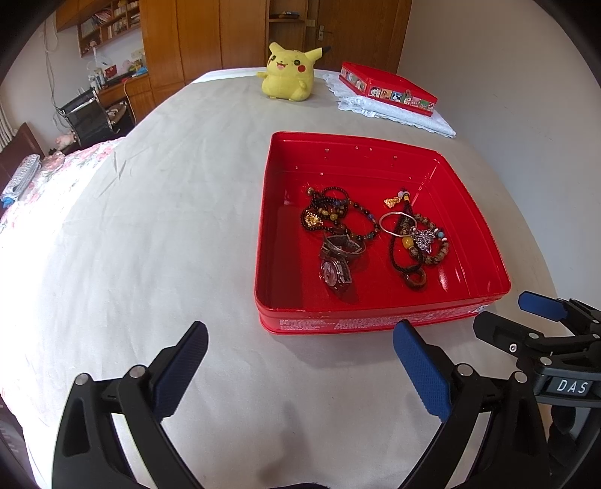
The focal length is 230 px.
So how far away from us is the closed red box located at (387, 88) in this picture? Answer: It's 45.5 centimeters away.
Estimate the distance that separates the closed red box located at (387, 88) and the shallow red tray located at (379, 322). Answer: It's about 58.7 centimeters.
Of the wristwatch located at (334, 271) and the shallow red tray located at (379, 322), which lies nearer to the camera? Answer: The shallow red tray sits closer.
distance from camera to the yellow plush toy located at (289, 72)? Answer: Around 40.2 centimeters.
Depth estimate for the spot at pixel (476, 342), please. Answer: That's 19.7 centimeters.
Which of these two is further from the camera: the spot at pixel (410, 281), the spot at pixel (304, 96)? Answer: The spot at pixel (304, 96) is more distant.
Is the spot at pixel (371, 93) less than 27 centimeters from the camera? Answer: no
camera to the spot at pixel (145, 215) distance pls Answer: 26.3 centimeters, roughly.
